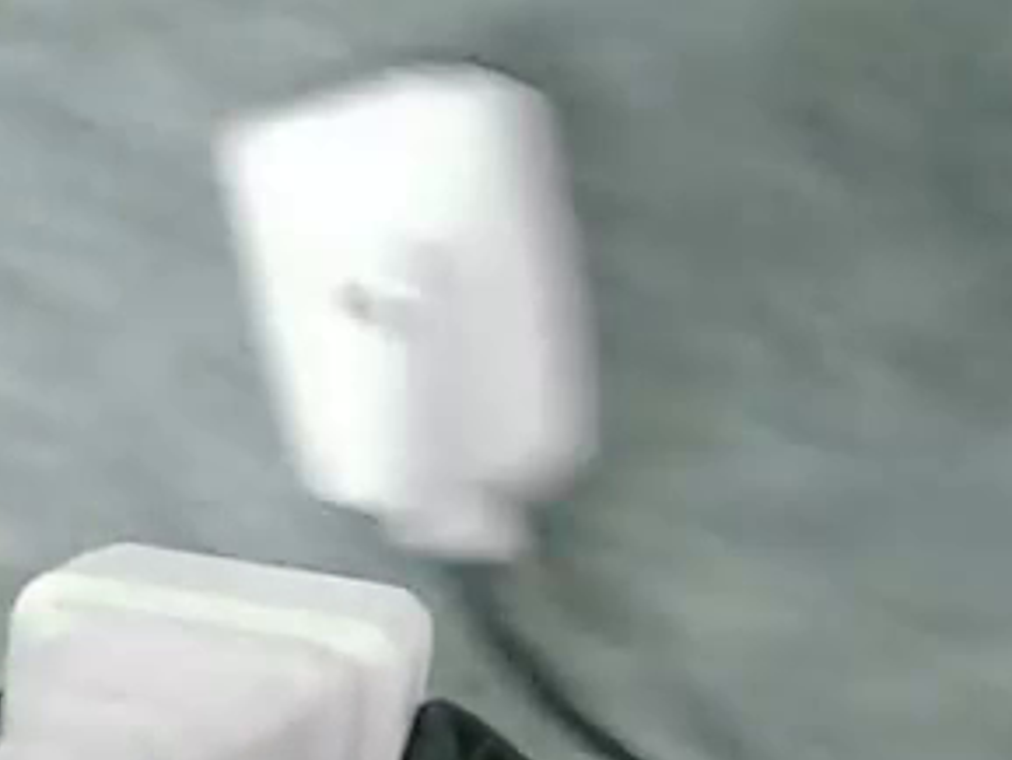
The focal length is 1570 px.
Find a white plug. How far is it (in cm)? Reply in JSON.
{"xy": [397, 201], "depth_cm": 19.3}
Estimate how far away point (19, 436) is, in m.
0.212
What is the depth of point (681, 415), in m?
0.210
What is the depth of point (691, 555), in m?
0.212
